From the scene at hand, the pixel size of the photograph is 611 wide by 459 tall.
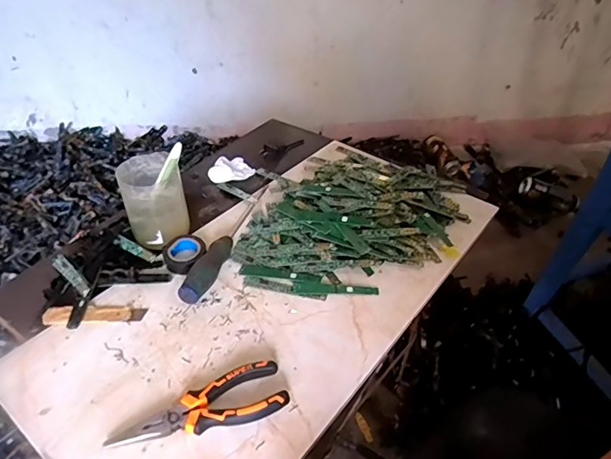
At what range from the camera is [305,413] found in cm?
42.3

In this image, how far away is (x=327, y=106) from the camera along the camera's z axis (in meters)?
1.359

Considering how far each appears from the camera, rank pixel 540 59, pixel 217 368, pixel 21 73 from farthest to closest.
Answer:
1. pixel 21 73
2. pixel 540 59
3. pixel 217 368

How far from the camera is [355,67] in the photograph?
4.175 feet

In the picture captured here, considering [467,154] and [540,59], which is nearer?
[540,59]

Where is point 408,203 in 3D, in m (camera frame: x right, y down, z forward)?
(0.137, -0.035, 0.607)

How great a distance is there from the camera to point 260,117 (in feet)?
4.542

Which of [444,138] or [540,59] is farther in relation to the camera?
[444,138]

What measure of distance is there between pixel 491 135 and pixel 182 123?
901 millimetres

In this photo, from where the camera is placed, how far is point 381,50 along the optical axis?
1224 millimetres

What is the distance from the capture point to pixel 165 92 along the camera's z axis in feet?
4.370

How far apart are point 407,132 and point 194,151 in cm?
64.0

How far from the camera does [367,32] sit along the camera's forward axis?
1187mm

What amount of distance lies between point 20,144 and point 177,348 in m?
1.171

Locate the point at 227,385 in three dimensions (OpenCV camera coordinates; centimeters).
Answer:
(-7.2, 14.5, 42.6)

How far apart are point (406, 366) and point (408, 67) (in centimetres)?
78.5

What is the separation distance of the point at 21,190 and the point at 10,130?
219 mm

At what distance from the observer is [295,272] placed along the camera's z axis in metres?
0.550

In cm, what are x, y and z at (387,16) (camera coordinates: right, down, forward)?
(20.6, -53.5, 115.3)

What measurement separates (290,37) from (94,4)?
0.505 meters

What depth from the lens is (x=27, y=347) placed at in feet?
1.506

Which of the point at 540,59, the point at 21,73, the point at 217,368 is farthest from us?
the point at 21,73

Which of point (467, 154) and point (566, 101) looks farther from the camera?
point (467, 154)
